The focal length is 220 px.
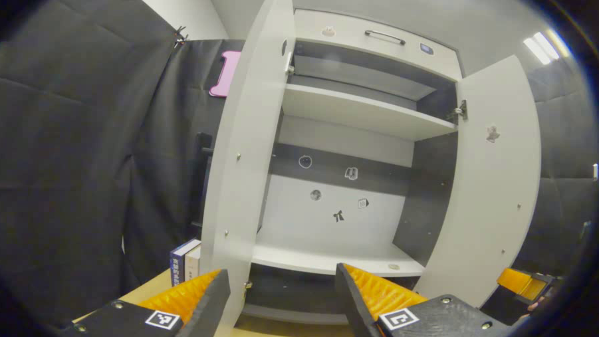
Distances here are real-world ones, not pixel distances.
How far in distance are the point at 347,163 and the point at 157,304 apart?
595mm

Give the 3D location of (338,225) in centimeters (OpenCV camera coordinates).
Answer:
(12.0, 19.5, 61.3)

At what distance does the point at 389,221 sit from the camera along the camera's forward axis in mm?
609

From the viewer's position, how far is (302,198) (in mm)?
622

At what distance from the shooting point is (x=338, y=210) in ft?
2.021

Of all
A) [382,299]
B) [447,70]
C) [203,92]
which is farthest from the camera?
[203,92]

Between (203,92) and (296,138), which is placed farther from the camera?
(203,92)

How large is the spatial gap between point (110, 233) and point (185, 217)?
47.2cm

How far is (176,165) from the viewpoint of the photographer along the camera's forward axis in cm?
83.3

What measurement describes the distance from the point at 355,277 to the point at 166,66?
124.7cm

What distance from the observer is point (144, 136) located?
812 mm

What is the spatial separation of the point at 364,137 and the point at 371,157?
0.069 m

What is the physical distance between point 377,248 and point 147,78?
4.385 feet

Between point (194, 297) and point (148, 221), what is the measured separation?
0.996 meters

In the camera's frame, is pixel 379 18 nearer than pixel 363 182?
Yes

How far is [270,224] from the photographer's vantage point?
2.002 ft

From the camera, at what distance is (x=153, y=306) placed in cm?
6.8

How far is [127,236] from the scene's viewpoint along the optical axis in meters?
0.777

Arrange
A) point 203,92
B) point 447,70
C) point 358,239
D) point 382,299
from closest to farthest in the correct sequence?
point 382,299, point 447,70, point 358,239, point 203,92

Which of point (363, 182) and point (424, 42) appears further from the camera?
point (363, 182)

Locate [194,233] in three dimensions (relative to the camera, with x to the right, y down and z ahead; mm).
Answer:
(-469, 338, 835)

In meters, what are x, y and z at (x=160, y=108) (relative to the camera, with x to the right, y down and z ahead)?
(-0.667, -0.334, 0.834)

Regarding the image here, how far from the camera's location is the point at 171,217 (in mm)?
823
